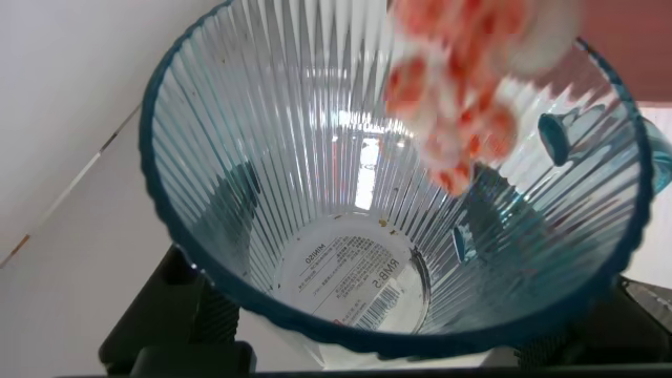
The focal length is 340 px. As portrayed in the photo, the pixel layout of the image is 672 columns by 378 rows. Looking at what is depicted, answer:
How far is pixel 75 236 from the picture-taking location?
1.264 ft

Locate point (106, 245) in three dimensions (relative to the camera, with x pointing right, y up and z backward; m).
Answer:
(-0.255, -0.066, -0.385)

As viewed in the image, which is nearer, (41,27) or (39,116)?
(41,27)

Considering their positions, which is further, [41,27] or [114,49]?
[114,49]

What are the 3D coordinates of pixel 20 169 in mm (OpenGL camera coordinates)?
(-327, 19, -355)

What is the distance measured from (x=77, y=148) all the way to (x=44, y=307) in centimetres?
17.8

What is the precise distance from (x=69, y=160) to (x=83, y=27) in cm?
16.3

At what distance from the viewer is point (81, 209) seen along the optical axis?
0.399m

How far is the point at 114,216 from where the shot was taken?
0.401m

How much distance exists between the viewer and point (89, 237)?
387 mm

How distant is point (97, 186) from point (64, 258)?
9.0cm

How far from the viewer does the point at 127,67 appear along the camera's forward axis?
391 mm

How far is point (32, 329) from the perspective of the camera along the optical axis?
34.3 cm

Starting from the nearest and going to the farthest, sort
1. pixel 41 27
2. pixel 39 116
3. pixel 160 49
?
pixel 41 27 → pixel 39 116 → pixel 160 49

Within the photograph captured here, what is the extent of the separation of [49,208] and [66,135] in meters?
0.100

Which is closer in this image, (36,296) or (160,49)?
(36,296)

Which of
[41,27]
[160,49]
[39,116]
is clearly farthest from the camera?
[160,49]

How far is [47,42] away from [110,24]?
6.0 centimetres

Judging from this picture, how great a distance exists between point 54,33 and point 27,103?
7.4cm

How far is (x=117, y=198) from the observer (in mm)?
410

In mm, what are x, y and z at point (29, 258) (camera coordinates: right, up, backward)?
(-333, -79, -373)

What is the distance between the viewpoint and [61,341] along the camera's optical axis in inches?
13.34

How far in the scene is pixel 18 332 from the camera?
34.1cm
